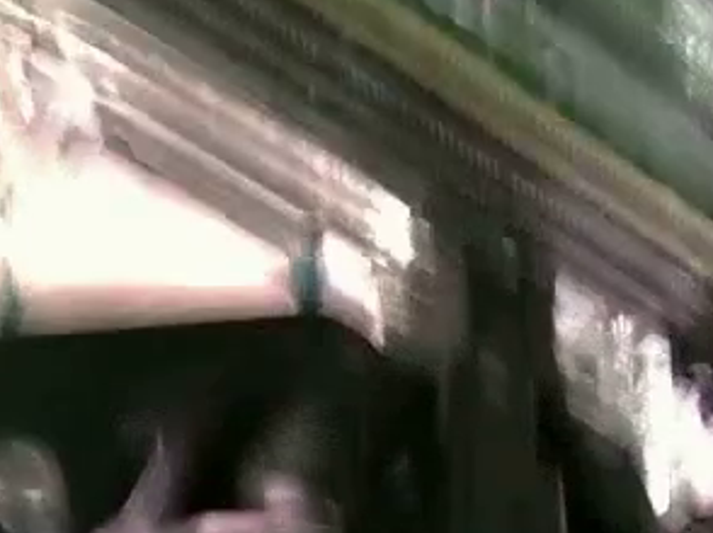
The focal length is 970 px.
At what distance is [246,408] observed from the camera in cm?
9.9

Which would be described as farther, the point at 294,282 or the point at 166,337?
the point at 294,282

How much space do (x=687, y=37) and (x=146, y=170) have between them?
0.080 metres

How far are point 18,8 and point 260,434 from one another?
7.6 centimetres

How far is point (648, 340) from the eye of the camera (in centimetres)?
16.1

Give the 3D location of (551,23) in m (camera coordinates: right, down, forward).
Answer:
(0.026, -0.031, 0.128)

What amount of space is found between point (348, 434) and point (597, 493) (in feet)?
0.092

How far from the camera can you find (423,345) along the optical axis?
0.119 meters

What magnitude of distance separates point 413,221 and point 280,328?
2.02 inches

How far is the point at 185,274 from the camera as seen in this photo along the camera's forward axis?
0.162 metres

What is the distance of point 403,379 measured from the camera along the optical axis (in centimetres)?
11.1

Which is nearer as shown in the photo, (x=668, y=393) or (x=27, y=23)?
(x=27, y=23)

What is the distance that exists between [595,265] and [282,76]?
0.184 feet

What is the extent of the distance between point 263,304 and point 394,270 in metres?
0.050

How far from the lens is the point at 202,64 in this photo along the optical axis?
14.3cm

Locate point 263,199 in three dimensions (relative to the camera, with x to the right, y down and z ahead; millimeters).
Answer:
(-14, -10, 153)

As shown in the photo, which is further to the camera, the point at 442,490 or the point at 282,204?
the point at 282,204

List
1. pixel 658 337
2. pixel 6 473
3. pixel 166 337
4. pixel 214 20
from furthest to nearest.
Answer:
pixel 658 337 → pixel 214 20 → pixel 166 337 → pixel 6 473

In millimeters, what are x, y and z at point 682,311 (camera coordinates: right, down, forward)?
(53, 7, 153)

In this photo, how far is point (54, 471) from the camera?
7.5cm

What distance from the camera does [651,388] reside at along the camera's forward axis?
0.168 metres

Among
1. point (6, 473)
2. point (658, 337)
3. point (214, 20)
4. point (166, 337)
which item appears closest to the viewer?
point (6, 473)

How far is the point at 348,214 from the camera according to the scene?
154mm
